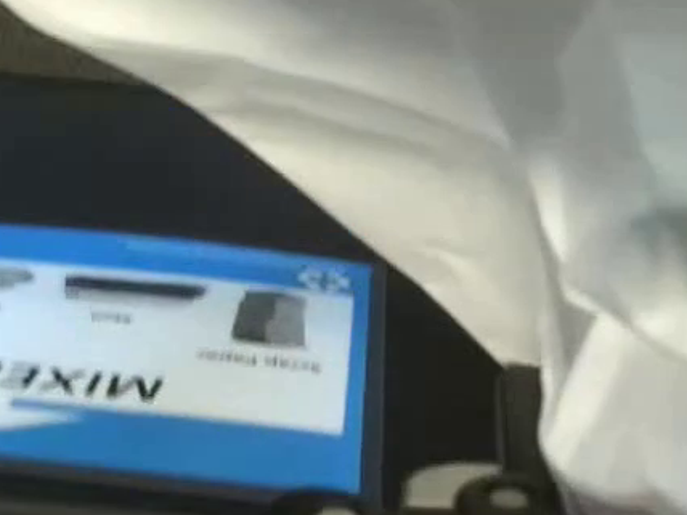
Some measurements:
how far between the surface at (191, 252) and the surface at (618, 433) Best guess: 430 millimetres.
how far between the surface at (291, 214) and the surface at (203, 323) Best guess: 168 millimetres.
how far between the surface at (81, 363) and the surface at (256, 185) Best guess: 268 millimetres.
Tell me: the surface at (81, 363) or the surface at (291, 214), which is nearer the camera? The surface at (81, 363) is closer.
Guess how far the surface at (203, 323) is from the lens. Roughly 464 millimetres.
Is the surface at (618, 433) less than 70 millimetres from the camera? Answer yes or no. No.
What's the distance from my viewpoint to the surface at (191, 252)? That's 542 millimetres.
